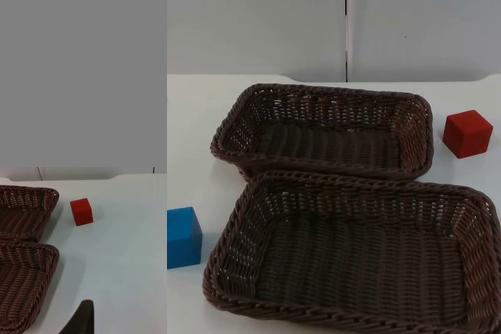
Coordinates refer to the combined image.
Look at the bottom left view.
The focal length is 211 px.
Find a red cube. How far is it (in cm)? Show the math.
Location: (81, 211)
Opposite edges: (79, 199), (85, 224)
Size in pixels = √((85 − 79)² + (224 − 199)²) = 26 px
Real size ≈ 6.8 cm
Distance = focal length × real size ÷ size in pixels = 211 × 6.8 ÷ 26 = 55.2 cm
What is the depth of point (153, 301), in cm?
42.0
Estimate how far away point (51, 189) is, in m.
0.583
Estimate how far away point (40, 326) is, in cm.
40.6
